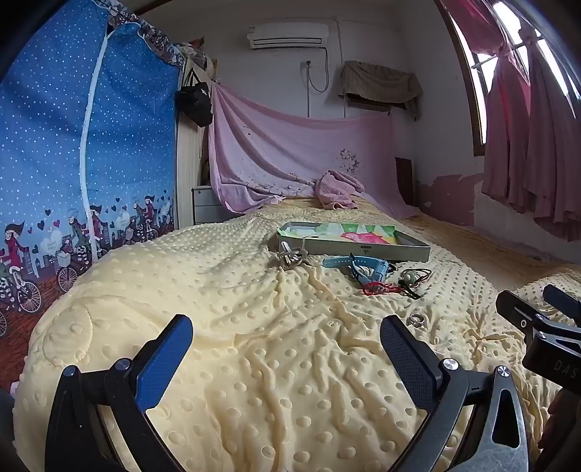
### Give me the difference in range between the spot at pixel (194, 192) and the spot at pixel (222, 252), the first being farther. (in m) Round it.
1.1

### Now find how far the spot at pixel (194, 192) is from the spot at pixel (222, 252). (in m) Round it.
1.4

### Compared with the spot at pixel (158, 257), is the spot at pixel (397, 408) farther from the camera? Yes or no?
no

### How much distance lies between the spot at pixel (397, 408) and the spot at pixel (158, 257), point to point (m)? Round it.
0.3

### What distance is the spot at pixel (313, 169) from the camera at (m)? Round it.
1.7

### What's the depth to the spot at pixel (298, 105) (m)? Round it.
1.7

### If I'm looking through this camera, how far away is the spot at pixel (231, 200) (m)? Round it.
1.5

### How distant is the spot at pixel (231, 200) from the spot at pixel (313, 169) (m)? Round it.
0.7

